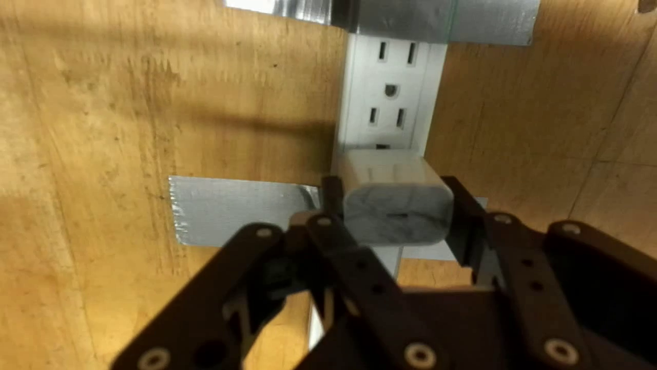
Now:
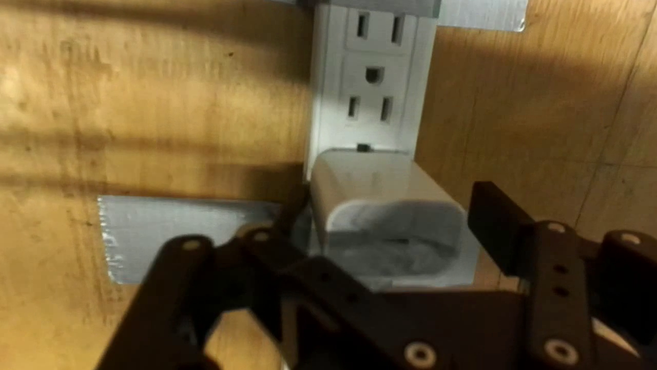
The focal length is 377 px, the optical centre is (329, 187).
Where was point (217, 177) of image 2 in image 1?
[262, 163]
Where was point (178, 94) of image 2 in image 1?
[232, 98]
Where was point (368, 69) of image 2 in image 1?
[387, 85]
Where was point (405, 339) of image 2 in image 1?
on the gripper
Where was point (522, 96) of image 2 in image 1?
[526, 101]
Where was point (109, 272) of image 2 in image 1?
[176, 235]
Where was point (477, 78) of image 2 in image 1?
[485, 86]
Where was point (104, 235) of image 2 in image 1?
[173, 207]
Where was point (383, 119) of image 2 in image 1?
[398, 125]
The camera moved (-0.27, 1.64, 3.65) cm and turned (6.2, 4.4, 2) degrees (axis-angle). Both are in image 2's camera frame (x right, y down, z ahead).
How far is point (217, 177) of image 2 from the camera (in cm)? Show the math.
Same point in image 1: (262, 163)
Lens distortion: small
With the camera's turn undone = (262, 163) rotated by (-6.2, -4.4, -2) degrees = (232, 207)
Disparity in y = 207 − 177 = 30 px
Pixels from centre = 207 − 187 = 20 px
Depth = (focal length × move down − pixels from centre × move ahead) ÷ disparity = (377 × 1.64 − 20 × 3.65) ÷ 30 = (618.28 − 73) ÷ 30 = 545.28 ÷ 30 = 18.2 cm
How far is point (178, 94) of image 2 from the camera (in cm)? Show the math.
Same point in image 1: (232, 98)
Lens distortion: small
With the camera's turn undone = (232, 98) rotated by (-6.2, -4.4, -2) degrees = (200, 143)
Disparity in y = 143 − 94 = 49 px
Pixels from centre = 143 − 187 = -44 px
Depth = (focal length × move down − pixels from centre × move ahead) ÷ disparity = (377 × 1.64 − (-44) × 3.65) ÷ 49 = (618.28 − (-160.6)) ÷ 49 = 778.88 ÷ 49 = 15.9 cm
